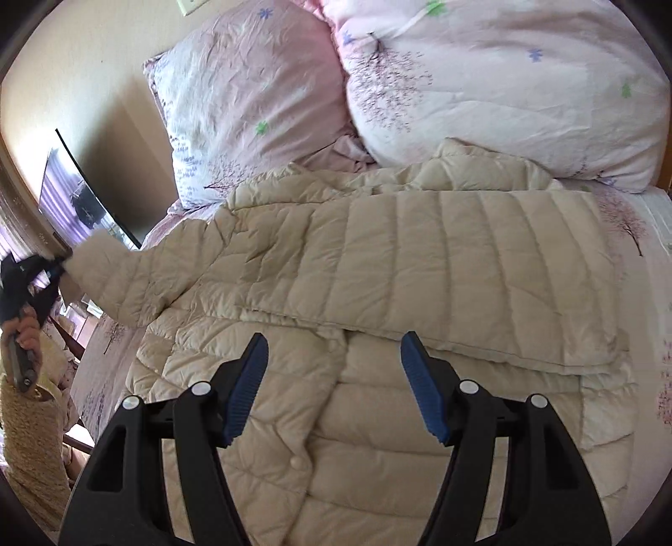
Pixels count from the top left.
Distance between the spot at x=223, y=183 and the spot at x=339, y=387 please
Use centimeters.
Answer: 38.7
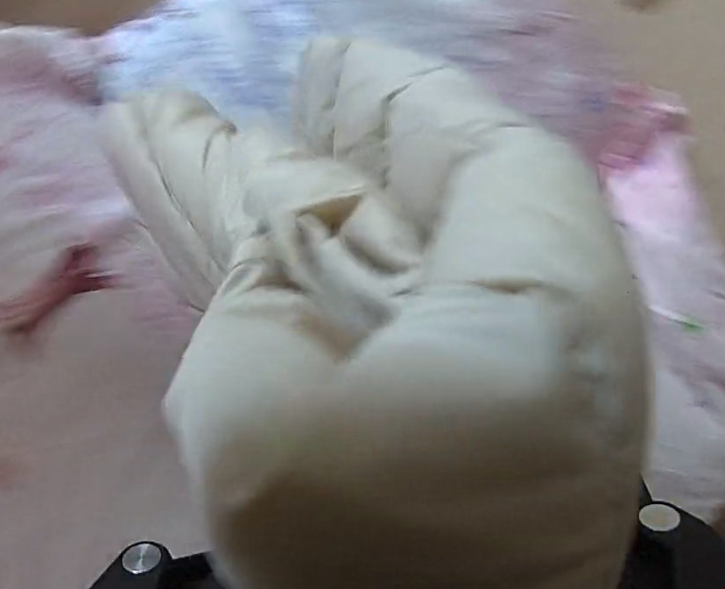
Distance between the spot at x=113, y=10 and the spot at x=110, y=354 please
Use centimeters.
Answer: 44.6
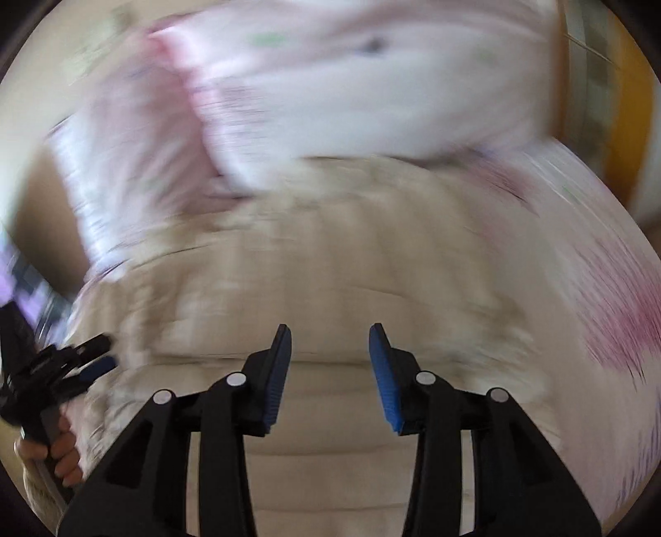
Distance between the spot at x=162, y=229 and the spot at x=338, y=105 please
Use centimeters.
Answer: 30.6
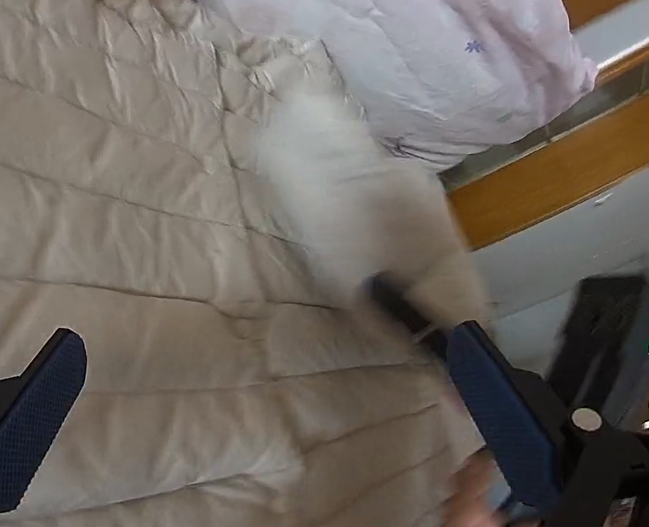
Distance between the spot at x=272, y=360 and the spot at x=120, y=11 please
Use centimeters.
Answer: 21.3
